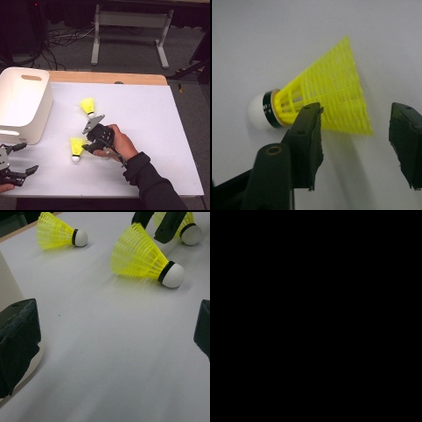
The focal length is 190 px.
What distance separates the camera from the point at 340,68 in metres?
0.126

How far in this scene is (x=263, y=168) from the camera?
0.061m

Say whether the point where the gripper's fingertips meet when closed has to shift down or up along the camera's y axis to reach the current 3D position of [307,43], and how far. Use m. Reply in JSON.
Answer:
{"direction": "up", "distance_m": 0.061}

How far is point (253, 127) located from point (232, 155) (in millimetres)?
23

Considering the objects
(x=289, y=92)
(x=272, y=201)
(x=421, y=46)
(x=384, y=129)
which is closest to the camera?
(x=272, y=201)

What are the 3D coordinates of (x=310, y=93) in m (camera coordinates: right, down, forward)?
(-0.004, -0.007, 0.117)

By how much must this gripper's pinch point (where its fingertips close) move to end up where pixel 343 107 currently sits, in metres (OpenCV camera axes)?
(-0.006, -0.005, 0.003)

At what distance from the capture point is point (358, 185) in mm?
130

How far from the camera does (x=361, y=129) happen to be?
13.3cm

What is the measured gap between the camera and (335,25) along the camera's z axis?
0.574 ft

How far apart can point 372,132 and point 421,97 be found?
0.052 meters

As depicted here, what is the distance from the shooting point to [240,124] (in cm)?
14.9

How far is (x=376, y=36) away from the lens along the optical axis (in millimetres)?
169

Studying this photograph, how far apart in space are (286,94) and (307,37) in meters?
0.078

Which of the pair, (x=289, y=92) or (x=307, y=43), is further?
(x=307, y=43)

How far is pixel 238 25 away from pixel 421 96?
0.560 feet

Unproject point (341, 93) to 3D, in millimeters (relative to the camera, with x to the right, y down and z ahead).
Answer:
(15, -7, 114)

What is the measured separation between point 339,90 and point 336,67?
20 millimetres

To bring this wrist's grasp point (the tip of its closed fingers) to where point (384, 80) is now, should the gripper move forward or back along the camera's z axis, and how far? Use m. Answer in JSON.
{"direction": "forward", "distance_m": 0.044}

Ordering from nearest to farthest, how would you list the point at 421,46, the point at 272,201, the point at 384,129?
the point at 272,201
the point at 384,129
the point at 421,46

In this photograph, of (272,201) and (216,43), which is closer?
(272,201)

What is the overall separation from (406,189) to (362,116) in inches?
2.57

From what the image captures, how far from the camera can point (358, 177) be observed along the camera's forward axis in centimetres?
13.2

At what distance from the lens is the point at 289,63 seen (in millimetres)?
164

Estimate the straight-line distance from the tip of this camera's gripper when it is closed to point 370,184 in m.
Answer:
0.055

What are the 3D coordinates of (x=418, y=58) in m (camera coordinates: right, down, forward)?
(0.091, -0.042, 0.160)
